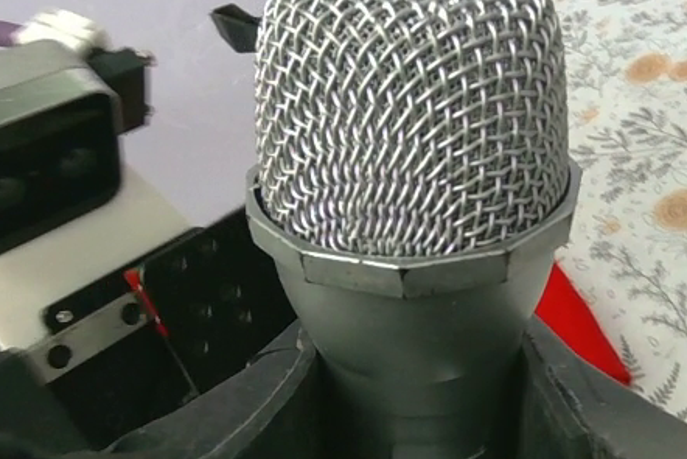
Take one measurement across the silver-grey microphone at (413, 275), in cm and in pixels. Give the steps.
Actual size ≈ 3.9 cm
Edges: (280, 275), (547, 275)
Size in the image = 547 - 280 = 267 px
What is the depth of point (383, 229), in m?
0.088
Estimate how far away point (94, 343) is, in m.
0.174
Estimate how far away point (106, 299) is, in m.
0.177
